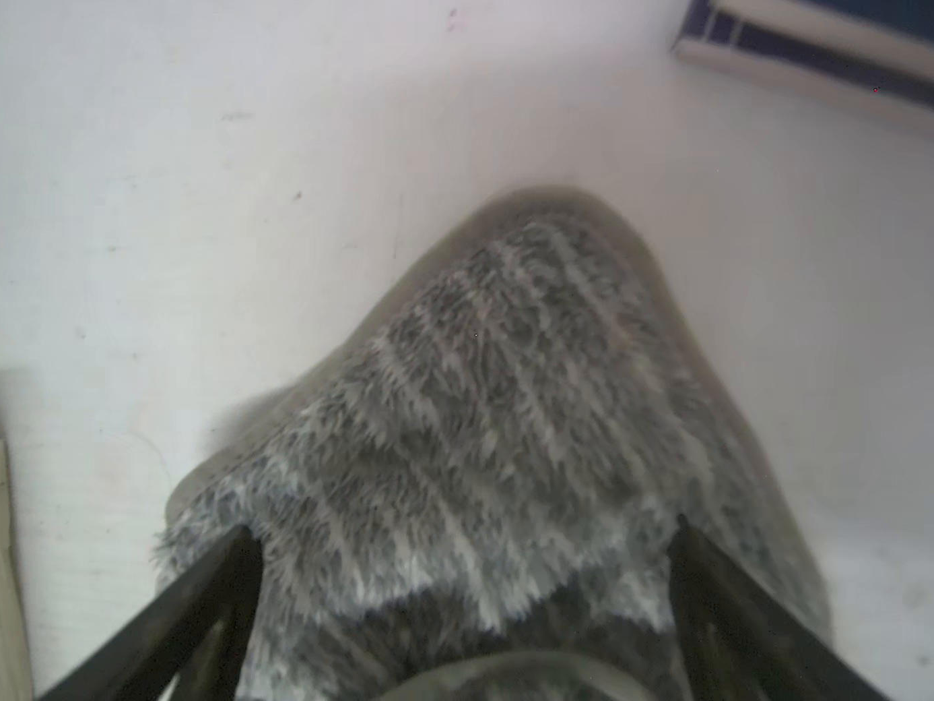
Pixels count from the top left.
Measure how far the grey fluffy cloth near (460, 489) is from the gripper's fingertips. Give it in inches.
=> 0.5
